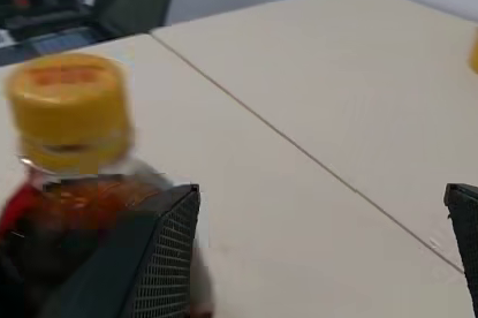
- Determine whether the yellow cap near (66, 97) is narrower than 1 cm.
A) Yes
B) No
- B
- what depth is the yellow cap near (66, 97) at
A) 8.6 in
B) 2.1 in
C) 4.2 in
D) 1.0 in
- C
